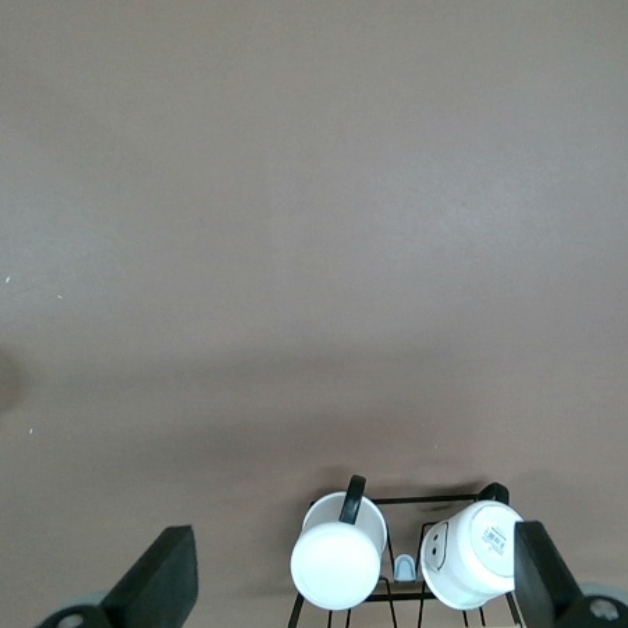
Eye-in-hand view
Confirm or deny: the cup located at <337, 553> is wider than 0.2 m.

No

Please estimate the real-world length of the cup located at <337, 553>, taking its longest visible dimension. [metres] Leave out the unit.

0.13

